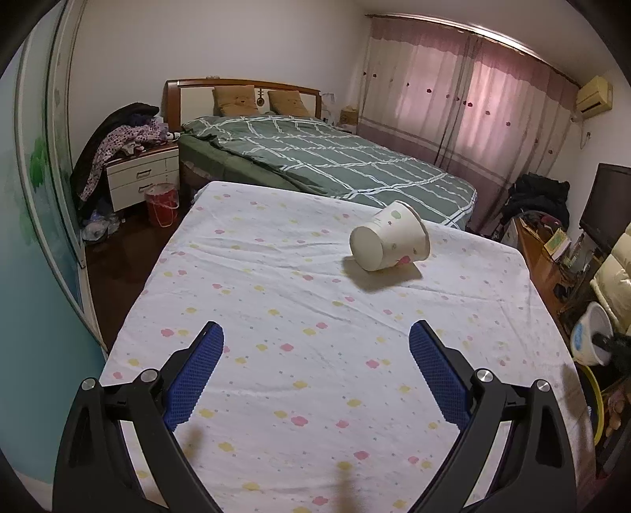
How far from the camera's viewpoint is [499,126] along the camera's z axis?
1.843m

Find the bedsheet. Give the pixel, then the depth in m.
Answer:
[295, 315], 0.210 m

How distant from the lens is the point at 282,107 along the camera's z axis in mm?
2149

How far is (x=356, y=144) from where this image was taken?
6.523ft

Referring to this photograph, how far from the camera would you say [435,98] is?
2.187 metres

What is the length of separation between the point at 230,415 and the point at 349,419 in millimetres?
82

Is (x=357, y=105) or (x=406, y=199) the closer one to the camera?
(x=406, y=199)

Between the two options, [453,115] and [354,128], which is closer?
[453,115]

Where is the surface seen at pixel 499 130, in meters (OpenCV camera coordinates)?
(2.145, -1.491, 1.853)

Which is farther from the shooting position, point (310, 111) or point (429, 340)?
point (310, 111)

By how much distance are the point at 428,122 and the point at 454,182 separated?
1.292m

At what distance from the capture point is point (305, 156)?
4.317 feet

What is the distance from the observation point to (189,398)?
6.9 cm

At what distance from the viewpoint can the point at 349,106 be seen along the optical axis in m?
3.007

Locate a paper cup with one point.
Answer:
(390, 242)

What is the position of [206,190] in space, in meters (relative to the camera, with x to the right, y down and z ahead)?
(-0.154, -0.101, 0.320)

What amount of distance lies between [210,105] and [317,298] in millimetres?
2225

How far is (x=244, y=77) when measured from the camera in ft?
5.995

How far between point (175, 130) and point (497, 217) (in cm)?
342.4
